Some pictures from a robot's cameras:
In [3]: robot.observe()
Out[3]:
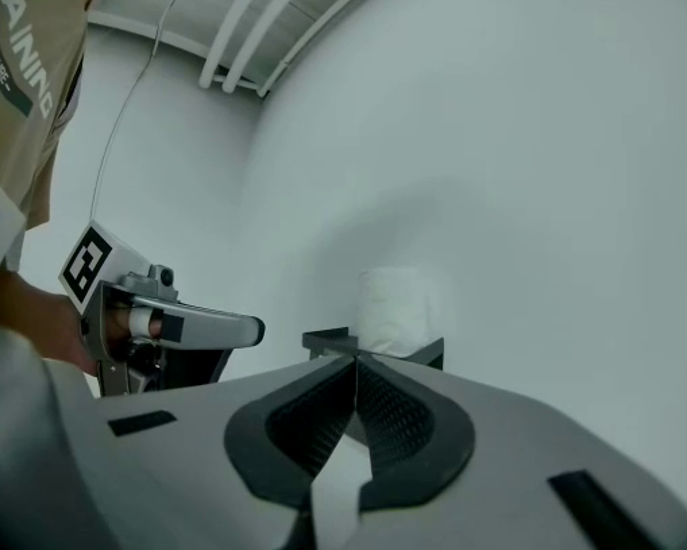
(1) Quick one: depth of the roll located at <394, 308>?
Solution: roughly 21.2 centimeters
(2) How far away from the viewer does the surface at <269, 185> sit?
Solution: roughly 75.6 centimeters
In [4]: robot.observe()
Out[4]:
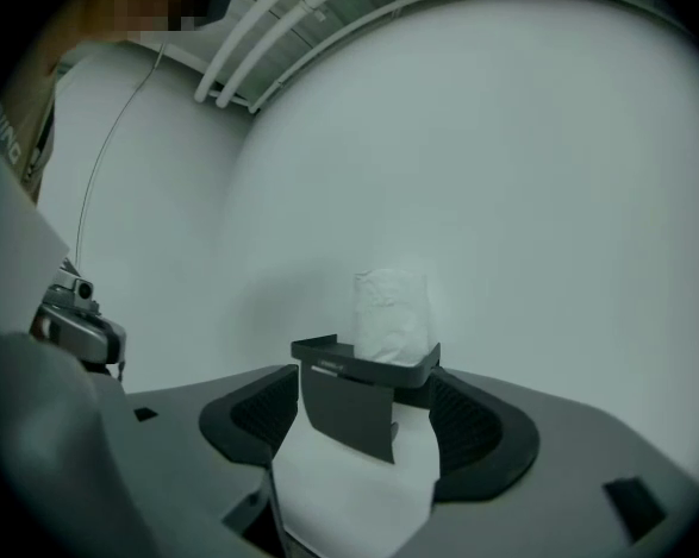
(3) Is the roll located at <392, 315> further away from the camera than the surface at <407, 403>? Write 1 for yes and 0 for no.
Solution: 0
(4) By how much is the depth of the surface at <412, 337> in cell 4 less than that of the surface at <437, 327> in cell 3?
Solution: 9.1 centimeters
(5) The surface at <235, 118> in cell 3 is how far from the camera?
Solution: roughly 111.7 centimeters
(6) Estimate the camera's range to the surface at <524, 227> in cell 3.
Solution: roughly 18.3 centimeters
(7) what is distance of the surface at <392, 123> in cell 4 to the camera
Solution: roughly 29.6 centimeters
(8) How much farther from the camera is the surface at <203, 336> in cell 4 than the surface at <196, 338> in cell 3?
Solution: 68.1 centimeters
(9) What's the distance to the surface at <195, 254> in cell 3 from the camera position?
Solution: roughly 96.5 centimeters
